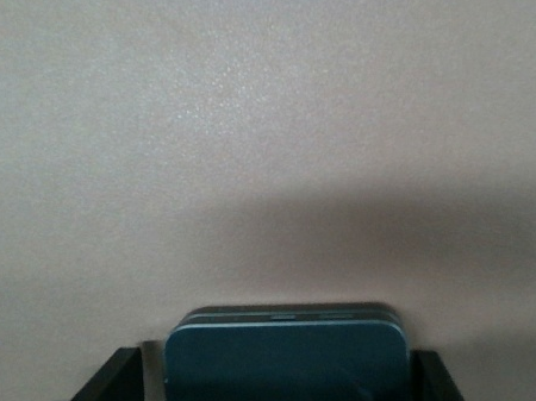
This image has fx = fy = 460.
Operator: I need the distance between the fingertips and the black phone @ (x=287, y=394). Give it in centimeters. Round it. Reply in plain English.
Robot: About 3cm straight-line.
